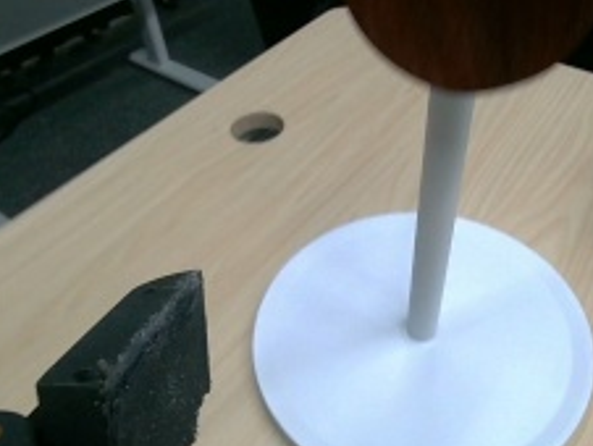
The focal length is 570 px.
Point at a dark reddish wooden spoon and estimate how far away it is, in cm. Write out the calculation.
Location: (473, 19)
Opposite edges: (360, 23), (591, 23)
Apparent span = 591 - 360 = 231 px
Physical span ~ 6.1 cm
Depth = focal length * physical span / apparent span = 570 * 6.1 / 231 = 15.1 cm
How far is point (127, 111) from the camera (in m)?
1.730
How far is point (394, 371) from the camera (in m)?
0.341
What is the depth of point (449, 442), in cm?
31.1
